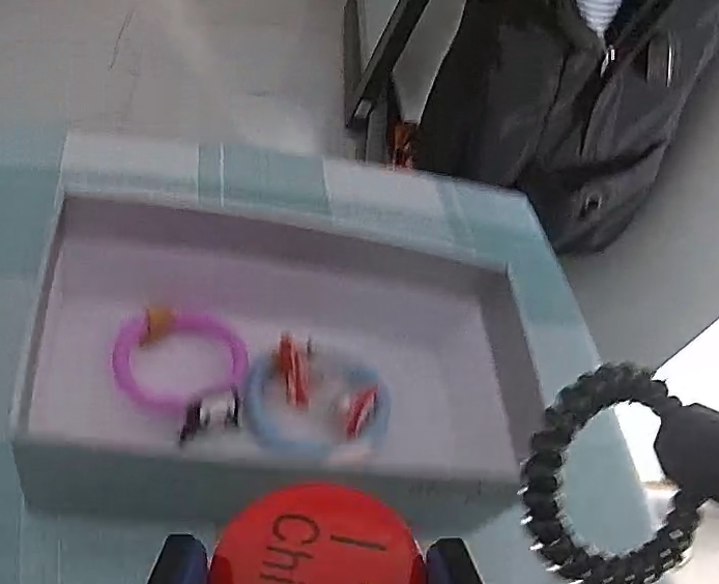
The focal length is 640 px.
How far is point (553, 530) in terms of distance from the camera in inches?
4.73

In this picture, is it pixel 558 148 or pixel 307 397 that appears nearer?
pixel 307 397

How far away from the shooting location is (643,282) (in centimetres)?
54.5

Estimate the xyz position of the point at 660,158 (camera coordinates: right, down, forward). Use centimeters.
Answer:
(25.7, -12.2, 50.0)

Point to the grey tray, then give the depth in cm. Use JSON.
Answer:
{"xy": [256, 260], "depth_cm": 24.9}

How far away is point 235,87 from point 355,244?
3.308 feet

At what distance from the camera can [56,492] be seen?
0.176 meters

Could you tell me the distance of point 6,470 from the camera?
195 millimetres

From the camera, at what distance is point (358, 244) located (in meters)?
0.250

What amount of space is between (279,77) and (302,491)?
1.221 m

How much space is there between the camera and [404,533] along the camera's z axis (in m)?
0.113

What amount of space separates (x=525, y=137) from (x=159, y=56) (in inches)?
34.74

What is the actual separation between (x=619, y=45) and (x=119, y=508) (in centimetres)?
46.7

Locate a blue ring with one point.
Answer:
(318, 405)

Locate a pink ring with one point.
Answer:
[177, 358]

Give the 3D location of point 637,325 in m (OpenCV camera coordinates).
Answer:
(0.252, 0.023, 0.542)

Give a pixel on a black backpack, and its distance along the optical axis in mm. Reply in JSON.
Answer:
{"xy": [644, 37], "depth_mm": 429}

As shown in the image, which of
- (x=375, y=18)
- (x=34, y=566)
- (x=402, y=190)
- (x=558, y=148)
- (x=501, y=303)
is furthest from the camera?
(x=375, y=18)

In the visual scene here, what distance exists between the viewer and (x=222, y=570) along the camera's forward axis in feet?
0.363

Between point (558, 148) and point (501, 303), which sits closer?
point (501, 303)

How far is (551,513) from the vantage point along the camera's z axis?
4.77 inches
